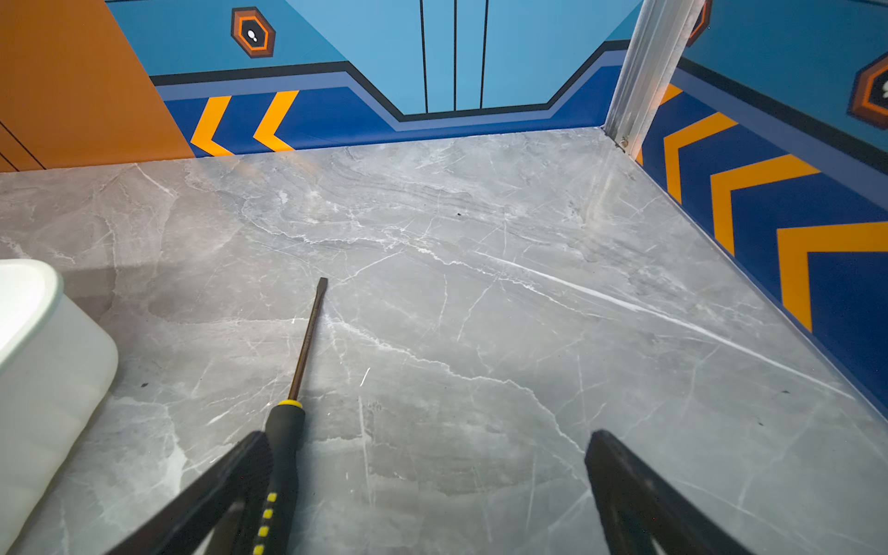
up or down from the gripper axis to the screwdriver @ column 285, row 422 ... Down.
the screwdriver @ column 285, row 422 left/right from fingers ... Left: 8 centimeters.
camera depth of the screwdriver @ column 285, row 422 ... 16 centimeters.
